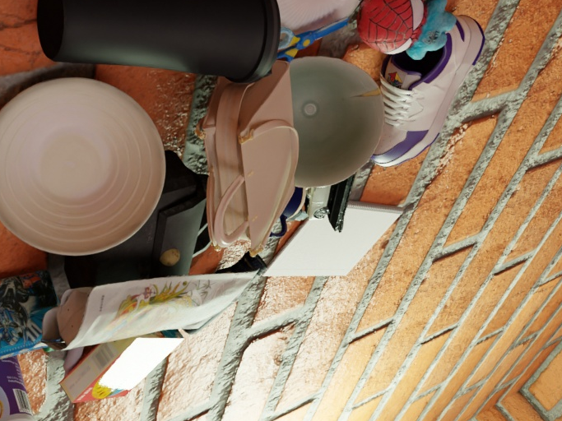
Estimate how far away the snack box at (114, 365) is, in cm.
114.1
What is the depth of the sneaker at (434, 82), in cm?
103.5
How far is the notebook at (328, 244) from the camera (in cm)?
131.1
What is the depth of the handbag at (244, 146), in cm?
82.7
